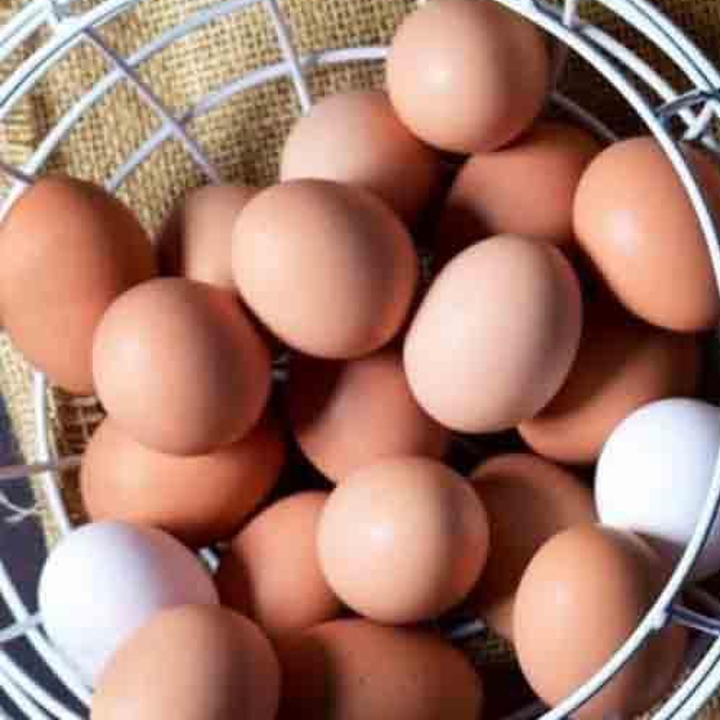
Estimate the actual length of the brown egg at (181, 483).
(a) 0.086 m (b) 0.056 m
b
